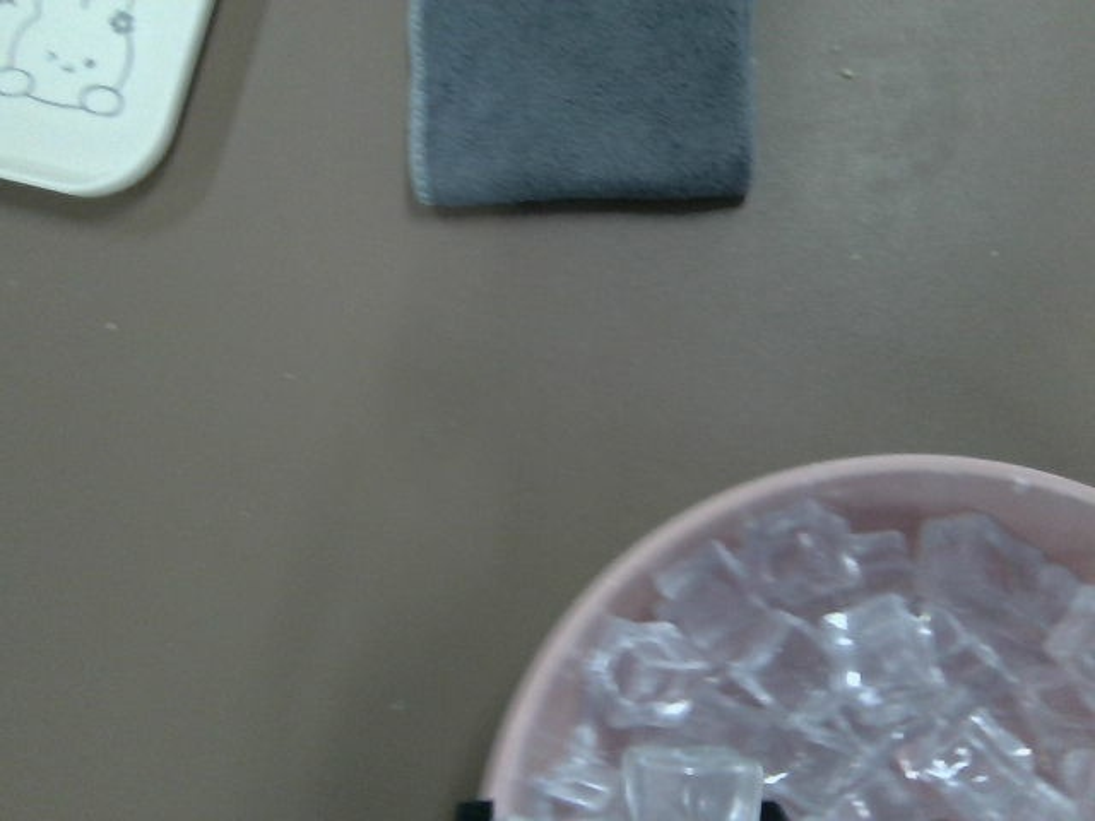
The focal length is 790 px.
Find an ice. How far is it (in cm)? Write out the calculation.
Position in the image: (644, 667)
Endpoints: (616, 726), (669, 625)
Span in the image = sqrt((669 - 616)**2 + (726 - 625)**2) = 114 px
Actual span ~ 3.1 cm
Distance = focal length * actual span / span in the image = 790 * 3.1 / 114 = 21.5 cm
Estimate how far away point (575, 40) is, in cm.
29.1
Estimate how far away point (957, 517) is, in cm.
20.2
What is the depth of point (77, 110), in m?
0.316
